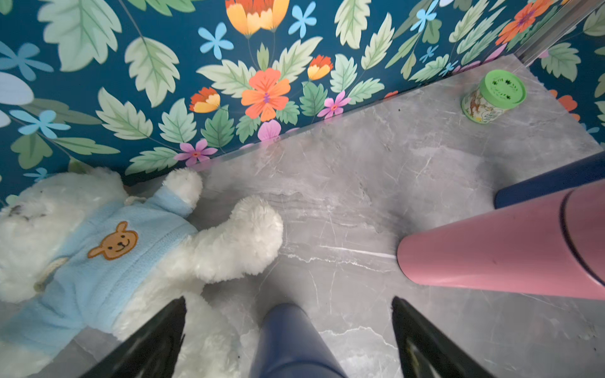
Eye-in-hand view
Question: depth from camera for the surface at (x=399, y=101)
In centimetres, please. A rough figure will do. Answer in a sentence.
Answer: The estimated depth of the surface at (x=399, y=101) from the camera is 41cm.

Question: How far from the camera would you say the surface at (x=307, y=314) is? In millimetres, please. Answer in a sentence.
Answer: From where the picture was taken, the surface at (x=307, y=314) is about 274mm away.

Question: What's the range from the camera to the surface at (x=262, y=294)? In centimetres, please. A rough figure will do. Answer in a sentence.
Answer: The surface at (x=262, y=294) lies at roughly 28cm from the camera.

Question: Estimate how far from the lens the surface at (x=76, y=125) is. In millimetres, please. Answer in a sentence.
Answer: The surface at (x=76, y=125) is at a depth of 229mm.

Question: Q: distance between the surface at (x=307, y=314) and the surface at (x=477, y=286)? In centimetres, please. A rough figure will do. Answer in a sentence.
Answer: The direct distance between the surface at (x=307, y=314) and the surface at (x=477, y=286) works out to 18cm.

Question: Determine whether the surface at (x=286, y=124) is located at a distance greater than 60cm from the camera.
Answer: No

